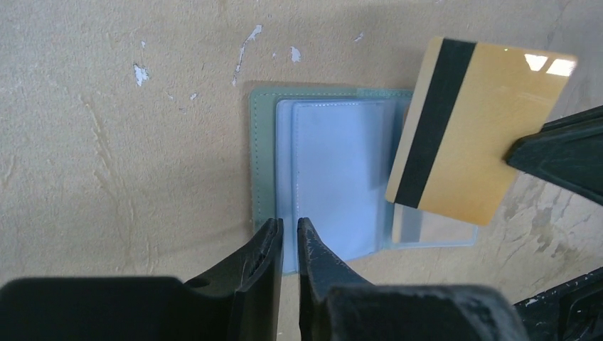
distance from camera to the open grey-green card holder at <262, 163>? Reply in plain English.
The camera is 159 millimetres from the open grey-green card holder at <262, 163>.
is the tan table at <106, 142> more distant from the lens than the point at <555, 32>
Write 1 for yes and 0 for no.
0
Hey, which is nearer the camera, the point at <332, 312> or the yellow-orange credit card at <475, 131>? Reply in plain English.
It's the point at <332, 312>.
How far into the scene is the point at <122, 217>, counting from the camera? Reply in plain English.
143 millimetres.
